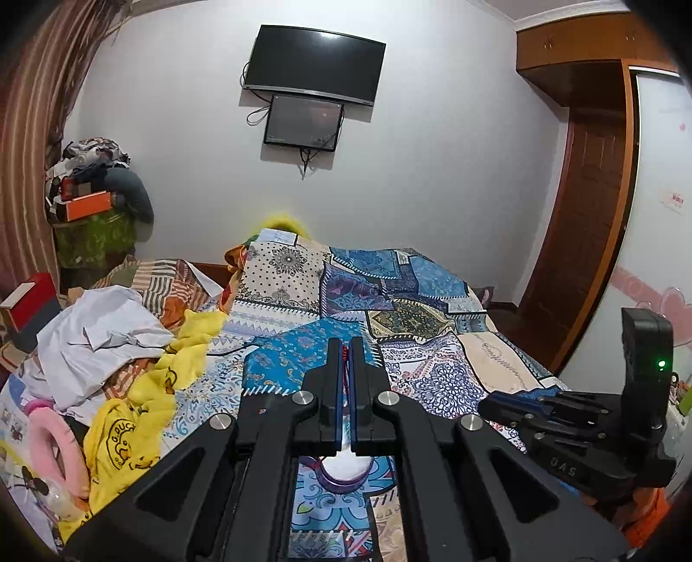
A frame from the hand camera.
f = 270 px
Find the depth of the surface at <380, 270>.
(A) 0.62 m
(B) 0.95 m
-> B
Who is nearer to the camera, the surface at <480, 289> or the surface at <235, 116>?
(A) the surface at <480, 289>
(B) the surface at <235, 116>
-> B
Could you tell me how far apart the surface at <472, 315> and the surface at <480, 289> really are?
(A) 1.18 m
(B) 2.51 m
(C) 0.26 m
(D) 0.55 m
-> A
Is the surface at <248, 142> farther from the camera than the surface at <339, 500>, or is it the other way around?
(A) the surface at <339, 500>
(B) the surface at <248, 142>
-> B
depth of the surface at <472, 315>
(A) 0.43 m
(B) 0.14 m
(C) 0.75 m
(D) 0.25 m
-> C
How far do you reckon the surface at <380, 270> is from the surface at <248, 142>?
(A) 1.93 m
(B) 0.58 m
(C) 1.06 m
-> C
